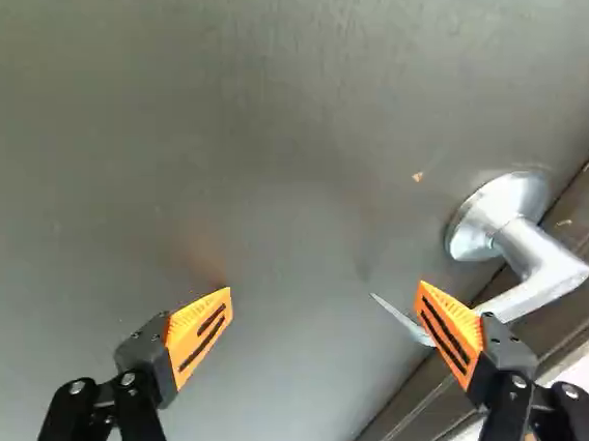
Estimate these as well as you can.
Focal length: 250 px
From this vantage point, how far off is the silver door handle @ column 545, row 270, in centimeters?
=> Somewhere near 13.6 cm.
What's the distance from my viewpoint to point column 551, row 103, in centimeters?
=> I'd say 14.4 cm.
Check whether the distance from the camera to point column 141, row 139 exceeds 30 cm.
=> no
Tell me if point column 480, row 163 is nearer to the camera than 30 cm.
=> yes
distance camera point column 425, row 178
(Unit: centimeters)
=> It's 15.8 cm away.
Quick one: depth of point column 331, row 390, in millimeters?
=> The camera is 317 mm from point column 331, row 390.
